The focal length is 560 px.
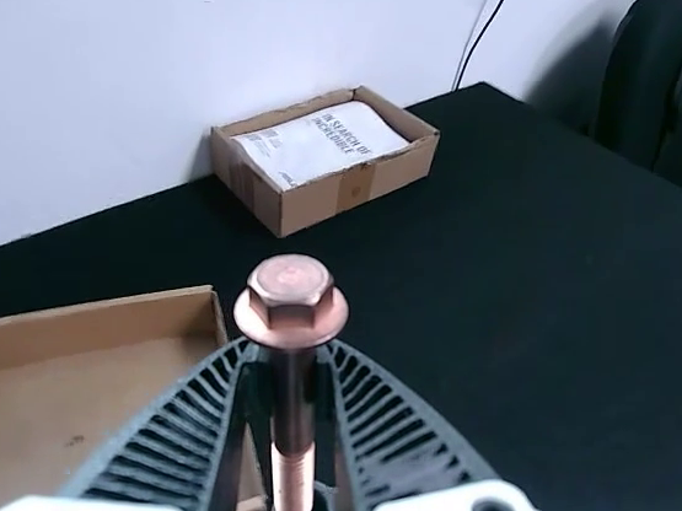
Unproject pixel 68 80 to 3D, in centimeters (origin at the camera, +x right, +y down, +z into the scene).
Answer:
(-18.9, -12.2, 38.6)

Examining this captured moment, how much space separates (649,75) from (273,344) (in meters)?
0.924

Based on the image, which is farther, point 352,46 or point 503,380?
point 352,46

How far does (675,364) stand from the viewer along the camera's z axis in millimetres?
437

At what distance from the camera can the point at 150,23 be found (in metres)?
0.400

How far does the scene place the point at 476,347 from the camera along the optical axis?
1.378 ft

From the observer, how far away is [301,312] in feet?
0.356

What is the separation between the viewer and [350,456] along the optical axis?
0.089 m

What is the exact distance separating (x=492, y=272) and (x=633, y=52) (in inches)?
21.84

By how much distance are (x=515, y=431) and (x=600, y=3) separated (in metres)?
0.835

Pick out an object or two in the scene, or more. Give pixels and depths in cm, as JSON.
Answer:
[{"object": "long copper-coloured hex-head bolt", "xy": [289, 315], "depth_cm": 10.9}]

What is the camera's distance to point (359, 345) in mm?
403

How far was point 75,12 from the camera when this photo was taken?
1.189ft

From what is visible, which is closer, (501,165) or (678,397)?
(678,397)

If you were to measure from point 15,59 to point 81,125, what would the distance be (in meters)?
0.066

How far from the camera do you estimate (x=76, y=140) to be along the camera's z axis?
41.6 centimetres

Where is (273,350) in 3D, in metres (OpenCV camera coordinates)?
(-0.014, 0.019, 0.112)

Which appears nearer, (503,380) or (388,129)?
(503,380)
